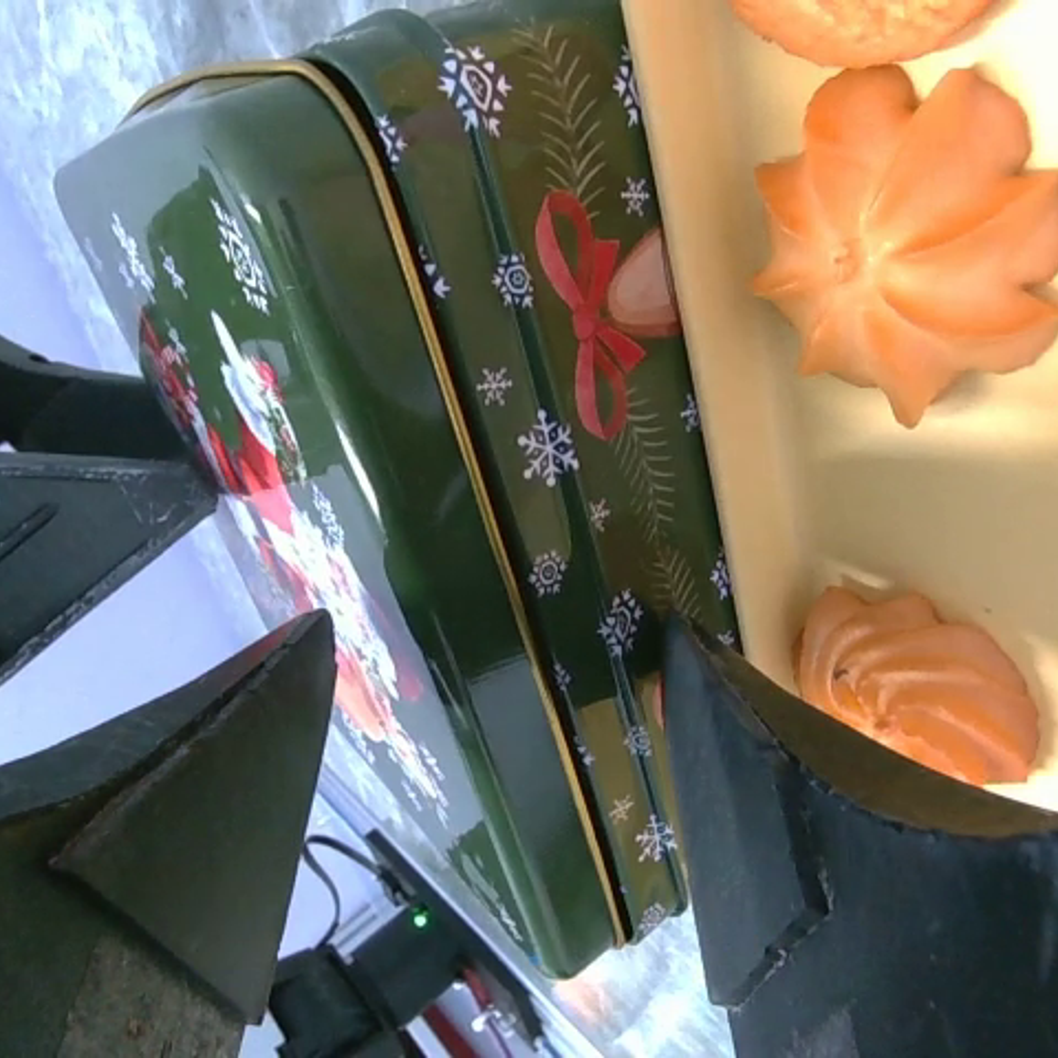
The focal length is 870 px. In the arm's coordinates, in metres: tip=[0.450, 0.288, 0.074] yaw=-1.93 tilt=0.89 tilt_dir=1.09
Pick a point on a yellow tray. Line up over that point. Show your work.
Yellow tray: pixel (1043, 505)
Where the gripper would land: (493, 632)
Error right in the picture ≈ 0.055 m
Error up in the picture ≈ 0.039 m
Picture right, in the arm's axes = (cos(yaw), sin(yaw)) = (cos(-1.93), sin(-1.93)) = (-0.352, -0.936)
Picture up, in the arm's axes = (-sin(yaw), cos(yaw)) = (0.936, -0.352)
Move = error right × picture right + error up × picture up = 0.055 × (-0.352, -0.936) + 0.039 × (0.936, -0.352) = (0.017, -0.065) m
New position = tip + move = (0.450, 0.288) + (0.017, -0.065) = (0.467, 0.223) m
Distance to move = √(0.017² + (-0.065)²) = 0.067 m
Lined up before the move (within 0.02 m)? 0.067 ≥ 0.02, so no
